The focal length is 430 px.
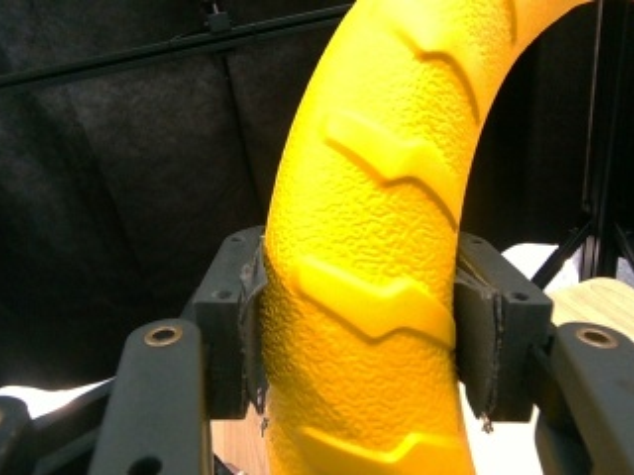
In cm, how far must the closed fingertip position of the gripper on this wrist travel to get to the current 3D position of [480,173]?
136.0

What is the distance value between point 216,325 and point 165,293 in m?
1.221

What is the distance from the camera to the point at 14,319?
3.857 feet

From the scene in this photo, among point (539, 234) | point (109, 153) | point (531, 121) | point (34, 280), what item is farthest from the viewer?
point (539, 234)

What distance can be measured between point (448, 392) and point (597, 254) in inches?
60.39

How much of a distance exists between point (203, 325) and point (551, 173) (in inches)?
57.88

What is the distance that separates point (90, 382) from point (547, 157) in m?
1.547

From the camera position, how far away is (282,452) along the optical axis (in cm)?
8.3

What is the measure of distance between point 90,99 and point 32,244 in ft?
1.324

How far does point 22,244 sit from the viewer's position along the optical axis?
1078 mm

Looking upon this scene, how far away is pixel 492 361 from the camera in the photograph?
0.247ft

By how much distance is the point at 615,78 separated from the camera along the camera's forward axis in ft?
3.657

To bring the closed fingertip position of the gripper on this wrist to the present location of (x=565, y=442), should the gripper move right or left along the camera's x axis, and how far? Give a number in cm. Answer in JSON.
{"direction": "right", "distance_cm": 3.1}

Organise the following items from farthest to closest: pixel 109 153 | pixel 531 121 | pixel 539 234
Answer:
pixel 539 234, pixel 531 121, pixel 109 153

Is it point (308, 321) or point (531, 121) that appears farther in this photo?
point (531, 121)

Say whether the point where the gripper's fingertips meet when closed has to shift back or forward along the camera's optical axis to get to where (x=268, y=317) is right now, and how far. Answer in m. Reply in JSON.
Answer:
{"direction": "back", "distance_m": 0.030}

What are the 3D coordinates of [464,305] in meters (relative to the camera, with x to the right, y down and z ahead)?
(0.028, 0.013, 0.082)

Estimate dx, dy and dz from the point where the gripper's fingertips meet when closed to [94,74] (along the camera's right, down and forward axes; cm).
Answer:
(-49.4, -36.3, 81.9)

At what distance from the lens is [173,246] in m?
1.169

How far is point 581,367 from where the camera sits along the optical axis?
0.061 metres

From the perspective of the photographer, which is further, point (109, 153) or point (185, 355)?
point (109, 153)

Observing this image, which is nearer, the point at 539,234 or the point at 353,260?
the point at 353,260

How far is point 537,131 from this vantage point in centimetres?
126.0

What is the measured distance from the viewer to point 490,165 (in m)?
1.352

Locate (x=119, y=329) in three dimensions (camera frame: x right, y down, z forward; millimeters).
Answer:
(-565, 264, 1228)

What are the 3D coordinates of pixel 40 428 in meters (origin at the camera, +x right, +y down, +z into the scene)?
(-0.039, 0.027, 0.061)

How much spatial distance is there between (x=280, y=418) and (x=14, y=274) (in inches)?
50.93
